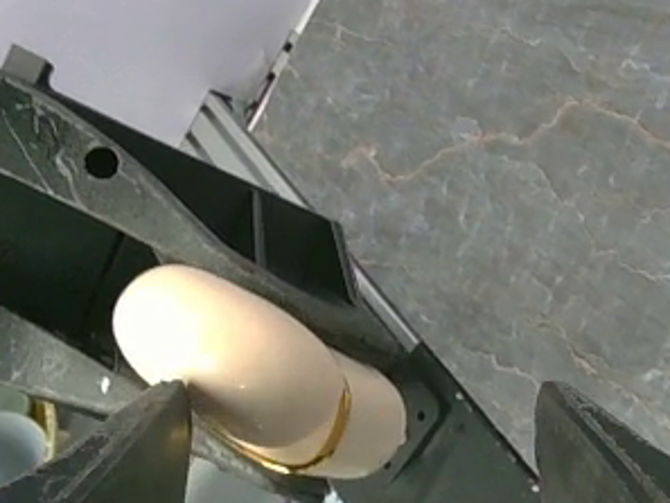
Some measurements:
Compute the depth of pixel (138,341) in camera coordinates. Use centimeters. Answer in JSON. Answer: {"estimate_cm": 16.3}
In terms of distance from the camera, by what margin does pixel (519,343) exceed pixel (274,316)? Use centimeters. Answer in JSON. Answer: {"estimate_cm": 34.0}
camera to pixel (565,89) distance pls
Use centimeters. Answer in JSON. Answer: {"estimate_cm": 51.2}
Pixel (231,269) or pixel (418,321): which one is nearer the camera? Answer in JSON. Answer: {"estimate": "pixel (231,269)"}
